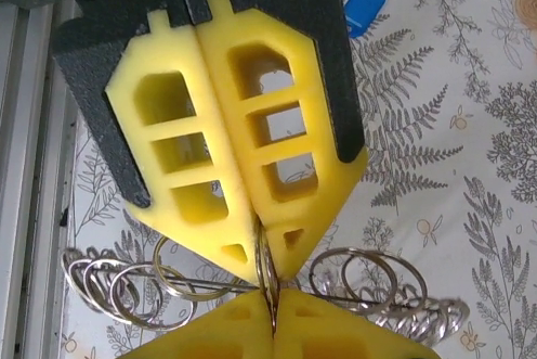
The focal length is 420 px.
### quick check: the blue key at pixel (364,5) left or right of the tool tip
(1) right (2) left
(1)

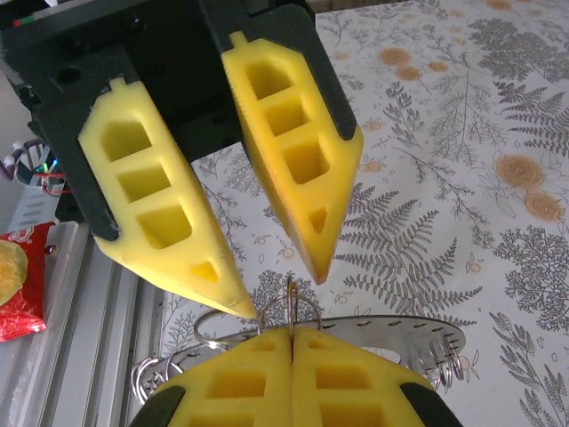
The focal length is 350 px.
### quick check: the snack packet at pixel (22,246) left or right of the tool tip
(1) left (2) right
(1)

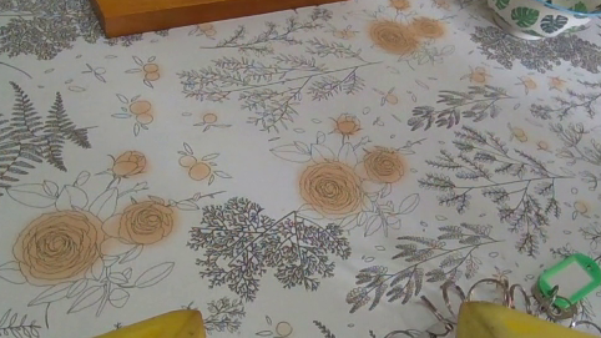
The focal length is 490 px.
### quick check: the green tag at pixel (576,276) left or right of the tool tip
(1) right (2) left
(1)

